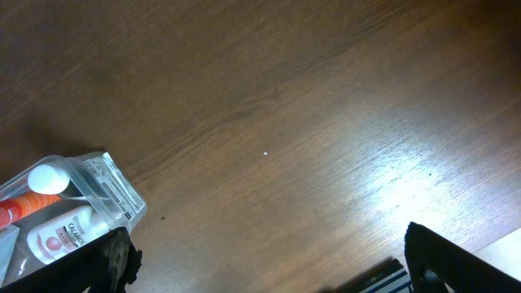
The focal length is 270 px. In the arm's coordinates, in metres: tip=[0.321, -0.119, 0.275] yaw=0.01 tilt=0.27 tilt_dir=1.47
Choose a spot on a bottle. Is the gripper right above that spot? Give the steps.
Bottle: pixel (19, 207)
Where the gripper would land: (253, 138)
Error right in the image ≈ -0.272 m
Error up in the image ≈ -0.069 m
Image right, in the arm's axes = (cos(yaw), sin(yaw)) = (cos(0.01), sin(0.01)) = (1.000, 0.010)
Image up, in the arm's axes = (-sin(yaw), cos(yaw)) = (-0.010, 1.000)
Move = error right × image right + error up × image up = -0.272 × (1.000, 0.010) + (-0.069) × (-0.010, 1.000) = (-0.271, -0.072) m
Target = tip + move = (0.321, -0.119) + (-0.271, -0.072) = (0.050, -0.191) m
Distance to move = √((-0.271)² + (-0.072)²) = 0.280 m
Lined up (within 0.02 m)? 0.280 ≥ 0.02, so no
